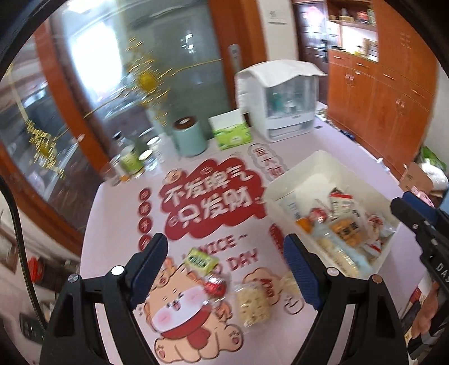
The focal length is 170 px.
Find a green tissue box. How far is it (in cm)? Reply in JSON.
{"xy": [231, 132], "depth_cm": 60.2}
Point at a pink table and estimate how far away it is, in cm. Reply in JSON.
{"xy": [117, 213], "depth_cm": 52.9}
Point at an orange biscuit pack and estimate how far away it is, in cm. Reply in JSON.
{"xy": [347, 234], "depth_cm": 28.6}
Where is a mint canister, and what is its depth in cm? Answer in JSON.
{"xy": [189, 137], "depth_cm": 58.5}
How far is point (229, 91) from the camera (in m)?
0.616
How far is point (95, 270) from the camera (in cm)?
38.7
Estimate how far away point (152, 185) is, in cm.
58.6
